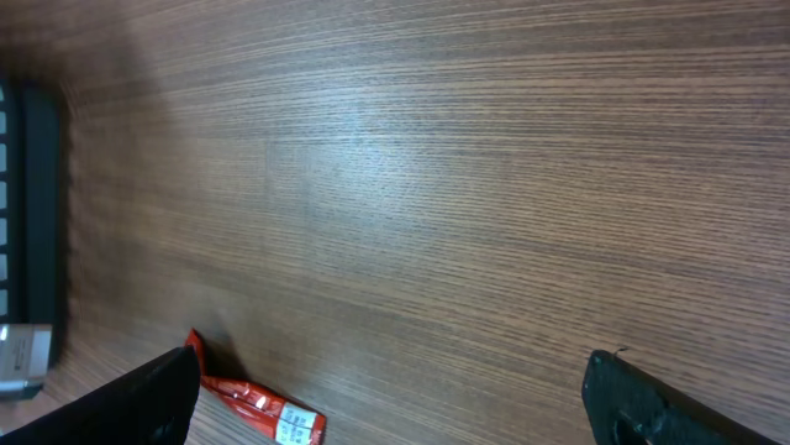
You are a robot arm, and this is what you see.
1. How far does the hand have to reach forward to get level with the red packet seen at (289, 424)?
13.1 centimetres
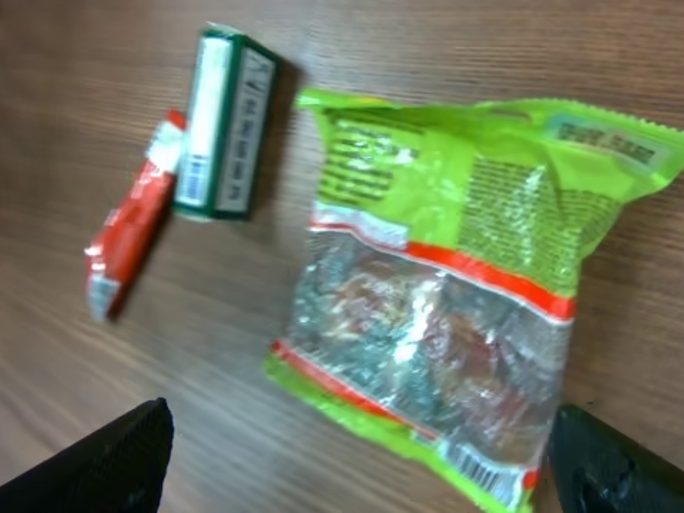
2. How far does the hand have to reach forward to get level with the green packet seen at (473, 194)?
9.2 centimetres
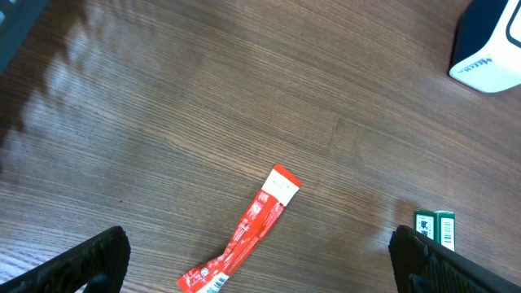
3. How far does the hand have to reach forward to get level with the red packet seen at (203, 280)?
9.0 centimetres
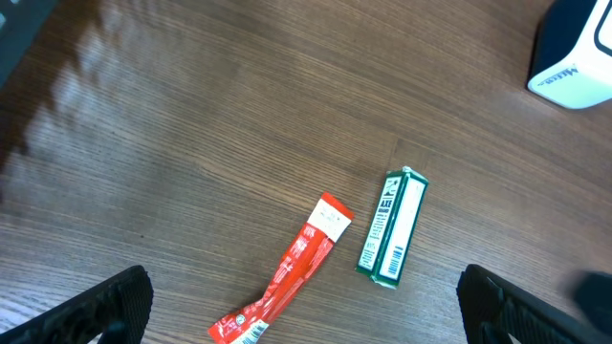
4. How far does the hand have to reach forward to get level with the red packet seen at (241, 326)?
9.1 centimetres
